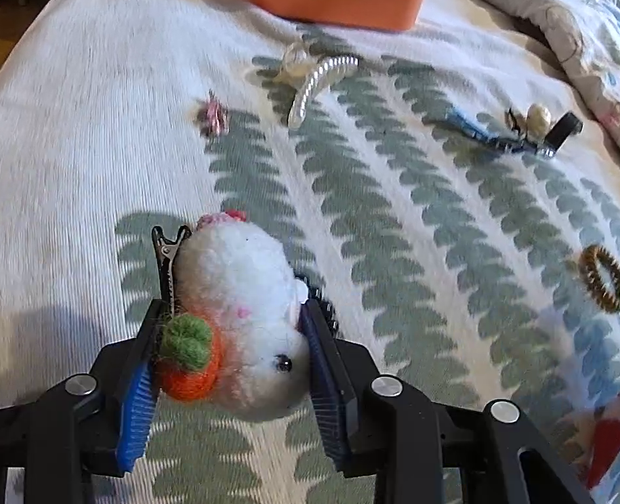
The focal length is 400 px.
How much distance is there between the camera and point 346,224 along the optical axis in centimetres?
24.5

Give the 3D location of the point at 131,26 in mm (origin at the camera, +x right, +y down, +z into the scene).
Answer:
(-158, -208, 305)

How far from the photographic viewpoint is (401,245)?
0.243 meters

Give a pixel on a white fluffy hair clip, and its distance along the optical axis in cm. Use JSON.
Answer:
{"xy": [245, 306], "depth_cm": 9.8}

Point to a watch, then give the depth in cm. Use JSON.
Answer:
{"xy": [564, 132], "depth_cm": 33.7}

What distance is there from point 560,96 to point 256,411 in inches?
19.94

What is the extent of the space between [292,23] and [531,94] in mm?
278

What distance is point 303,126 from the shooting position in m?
0.286

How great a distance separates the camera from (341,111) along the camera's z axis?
1.033ft

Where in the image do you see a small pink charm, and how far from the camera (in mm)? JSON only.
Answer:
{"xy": [214, 116], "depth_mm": 261}

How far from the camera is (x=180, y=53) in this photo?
11.61 inches

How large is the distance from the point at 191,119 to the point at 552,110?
397 millimetres

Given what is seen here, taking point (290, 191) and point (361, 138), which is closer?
point (290, 191)

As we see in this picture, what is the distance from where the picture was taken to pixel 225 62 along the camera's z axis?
1.004 feet

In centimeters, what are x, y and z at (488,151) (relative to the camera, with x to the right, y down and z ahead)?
(15.0, -7.6, 30.4)

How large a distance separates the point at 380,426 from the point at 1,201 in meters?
0.239

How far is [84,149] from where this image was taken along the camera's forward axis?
0.221 meters

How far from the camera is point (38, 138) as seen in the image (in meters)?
0.221

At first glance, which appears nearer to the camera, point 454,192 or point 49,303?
point 49,303

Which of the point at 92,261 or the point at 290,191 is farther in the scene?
the point at 290,191
